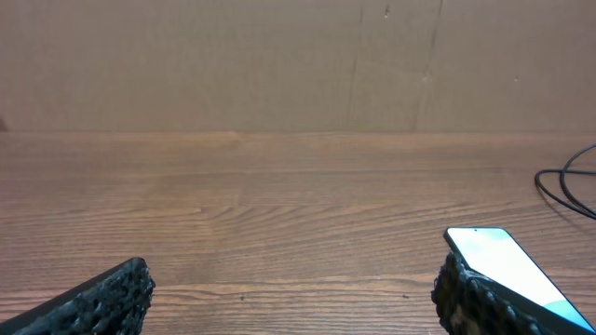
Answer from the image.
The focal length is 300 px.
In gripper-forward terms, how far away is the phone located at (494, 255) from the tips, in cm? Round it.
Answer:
18 cm or so.
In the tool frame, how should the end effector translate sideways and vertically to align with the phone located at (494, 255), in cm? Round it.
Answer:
Go 22 cm to the right and 16 cm down.
